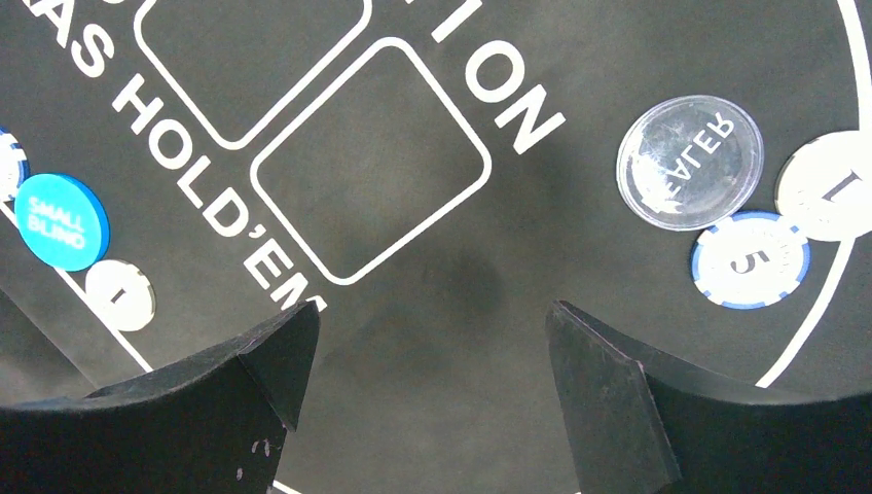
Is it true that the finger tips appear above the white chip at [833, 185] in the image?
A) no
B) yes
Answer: A)
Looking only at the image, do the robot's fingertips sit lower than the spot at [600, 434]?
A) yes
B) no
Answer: B)
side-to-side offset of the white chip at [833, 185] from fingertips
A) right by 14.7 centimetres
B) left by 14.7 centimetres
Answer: A)
